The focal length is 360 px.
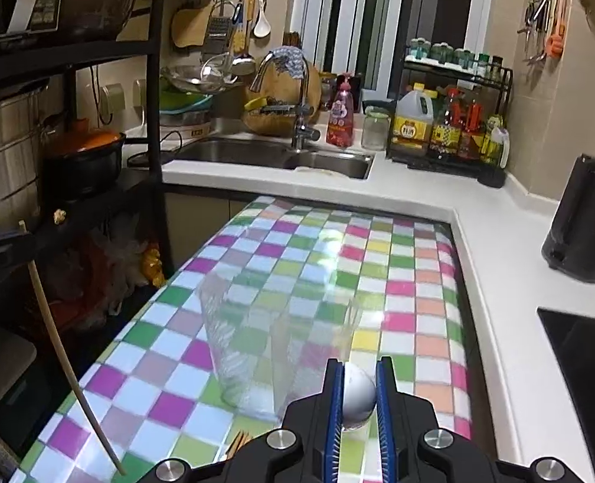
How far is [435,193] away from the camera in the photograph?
3.035ft

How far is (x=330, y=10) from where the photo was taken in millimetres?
1288

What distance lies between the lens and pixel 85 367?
78.0cm

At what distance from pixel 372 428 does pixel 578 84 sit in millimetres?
953

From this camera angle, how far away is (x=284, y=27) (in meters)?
1.26

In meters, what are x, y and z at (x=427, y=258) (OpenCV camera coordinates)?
(0.259, 0.032, 0.694)

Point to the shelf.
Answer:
[81,55]

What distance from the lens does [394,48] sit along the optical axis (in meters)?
1.27

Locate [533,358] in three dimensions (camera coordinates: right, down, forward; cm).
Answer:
(30.3, 14.8, 37.8)

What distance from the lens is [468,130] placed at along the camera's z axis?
1112mm

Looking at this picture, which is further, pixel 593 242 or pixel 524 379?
pixel 593 242

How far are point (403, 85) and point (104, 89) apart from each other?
41.42 inches

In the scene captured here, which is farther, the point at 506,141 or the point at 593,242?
the point at 506,141

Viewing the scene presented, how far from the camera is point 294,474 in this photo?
0.07 meters

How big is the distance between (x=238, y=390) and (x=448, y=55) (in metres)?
1.19

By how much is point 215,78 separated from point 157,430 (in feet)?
4.04

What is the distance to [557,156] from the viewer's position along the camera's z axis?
0.77 m

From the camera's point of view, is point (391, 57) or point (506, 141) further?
point (391, 57)
